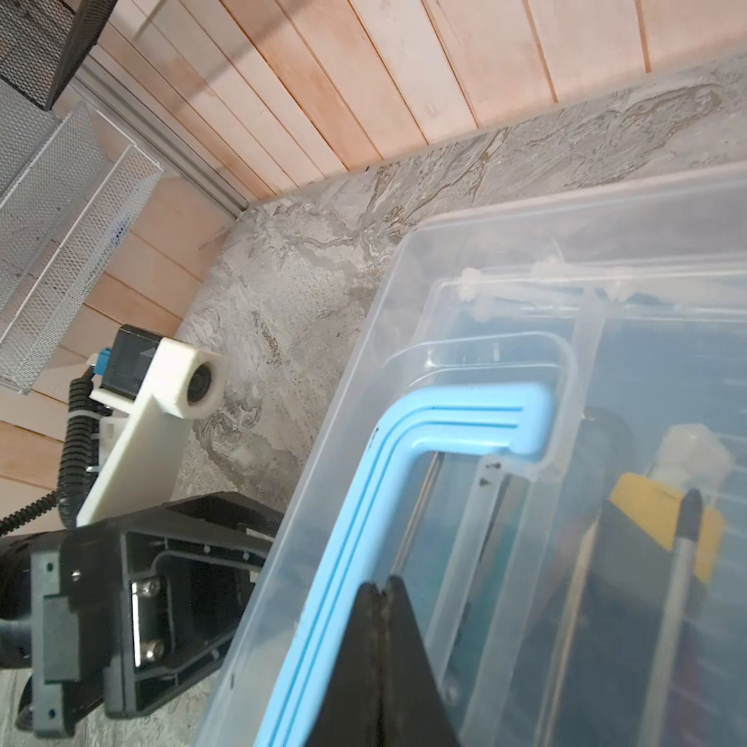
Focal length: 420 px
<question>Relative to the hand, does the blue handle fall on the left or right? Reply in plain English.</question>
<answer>From the hand's current position, the blue handle is to the right.</answer>
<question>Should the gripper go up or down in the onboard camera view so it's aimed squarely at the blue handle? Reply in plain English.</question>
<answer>Judging by the wrist camera, the tool tip reaches alignment with the blue handle by moving up.</answer>
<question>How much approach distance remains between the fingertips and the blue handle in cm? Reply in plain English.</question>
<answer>The blue handle lies ahead of the gripper tips, along the gripper axis, by 2.7 centimetres.</answer>
